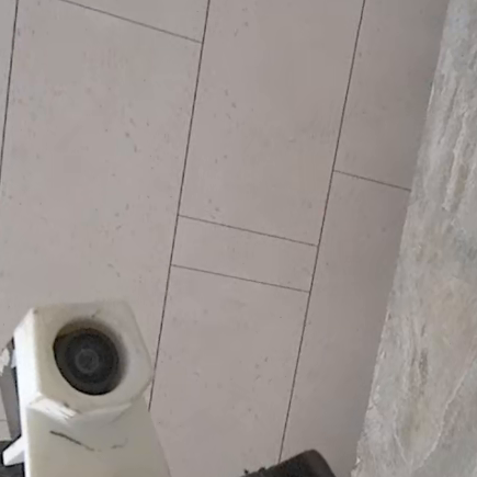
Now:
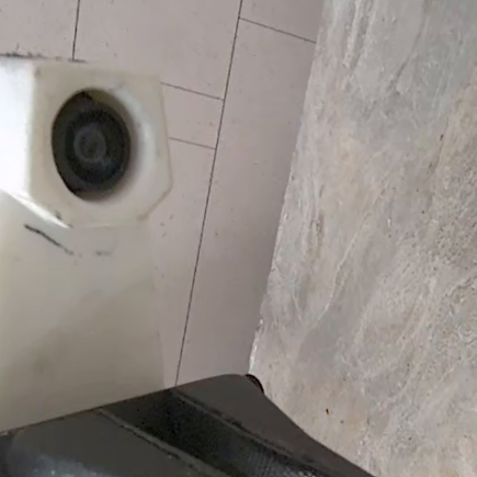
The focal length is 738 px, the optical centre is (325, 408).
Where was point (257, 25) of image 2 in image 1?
[349, 175]
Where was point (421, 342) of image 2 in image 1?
out of view
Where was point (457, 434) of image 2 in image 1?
out of view
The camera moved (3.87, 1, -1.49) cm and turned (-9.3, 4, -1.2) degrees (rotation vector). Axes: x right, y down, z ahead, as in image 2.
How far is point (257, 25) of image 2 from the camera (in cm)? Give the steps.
Match in image 1: (349, 175)
Lens distortion: small, but non-square pixels can throw off triangulation
Depth by eye ≈ 60.7 cm
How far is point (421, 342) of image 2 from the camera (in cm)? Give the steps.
Match in image 1: out of view, so can't triangulate
Depth by eye ≈ 42.1 cm
